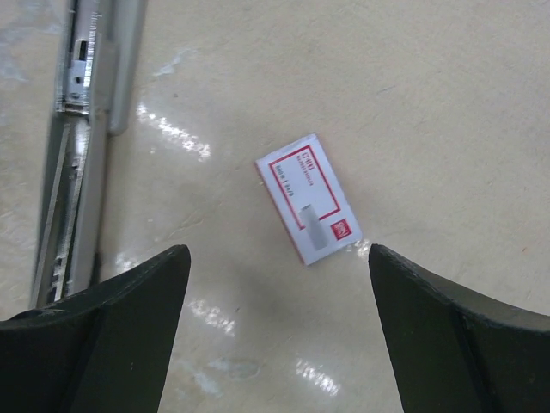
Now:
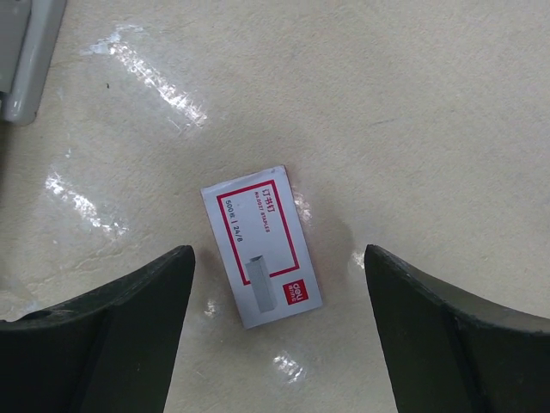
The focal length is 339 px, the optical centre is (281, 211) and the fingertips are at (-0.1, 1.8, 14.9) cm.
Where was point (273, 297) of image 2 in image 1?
[324, 236]
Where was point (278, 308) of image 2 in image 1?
[330, 244]
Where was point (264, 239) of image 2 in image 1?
[310, 191]
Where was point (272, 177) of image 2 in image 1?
[308, 143]
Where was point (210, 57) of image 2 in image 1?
[248, 62]
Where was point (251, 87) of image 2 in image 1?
[282, 79]
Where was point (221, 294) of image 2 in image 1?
[283, 241]
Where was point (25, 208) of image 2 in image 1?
[125, 197]
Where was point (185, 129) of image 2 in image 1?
[236, 118]
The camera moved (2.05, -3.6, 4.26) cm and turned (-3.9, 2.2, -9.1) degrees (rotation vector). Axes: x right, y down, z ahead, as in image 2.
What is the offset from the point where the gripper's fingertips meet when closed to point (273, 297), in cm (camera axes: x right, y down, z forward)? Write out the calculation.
In image 1: (324, 236)
Lens distortion: small
Corrected for the turn = (324, 236) rotated by (3.9, -2.2, 9.1) degrees = (308, 218)
Shift in y = 218 - 297 = -79 px
Pixels from centre = 218 - 211 = 7 px
Depth = (focal length × move down - pixels from centre × move ahead) / shift = (339 × (-3.6) - 7 × 4.26) / (-79) = (-1220.4 - 29.82) / (-79) = -1250.22 / (-79) = 15.8 cm
Right of the camera = (x - centre x) × depth / focal length = (273 - 281) × 15.8 / 339 = -0.4 cm
Down from the camera = (y - centre y) × depth / focal length = (297 - 211) × 15.8 / 339 = 4.0 cm
Offset = (right, down, depth) - fingertips = (-0.4, 4.0, 15.8) - (-0.1, 1.8, 14.9) = (-0.3, 2.2, 0.9) cm
Between the fingers? no
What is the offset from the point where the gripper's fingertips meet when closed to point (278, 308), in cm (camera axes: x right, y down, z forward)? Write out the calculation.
In image 1: (330, 244)
Lens distortion: small
Corrected for the turn = (330, 244) rotated by (3.9, -2.2, 9.1) degrees = (313, 227)
Shift in y = 227 - 308 = -81 px
Pixels from centre = 227 - 211 = 16 px
Depth = (focal length × move down - pixels from centre × move ahead) / shift = (339 × (-3.6) - 16 × 4.26) / (-81) = (-1220.4 - 68.16) / (-81) = -1288.56 / (-81) = 15.9 cm
Right of the camera = (x - centre x) × depth / focal length = (278 - 281) × 15.9 / 339 = -0.1 cm
Down from the camera = (y - centre y) × depth / focal length = (308 - 211) × 15.9 / 339 = 4.5 cm
Offset = (right, down, depth) - fingertips = (-0.1, 4.5, 15.9) - (-0.1, 1.8, 14.9) = (0.0, 2.7, 1.0) cm
Between the fingers? no
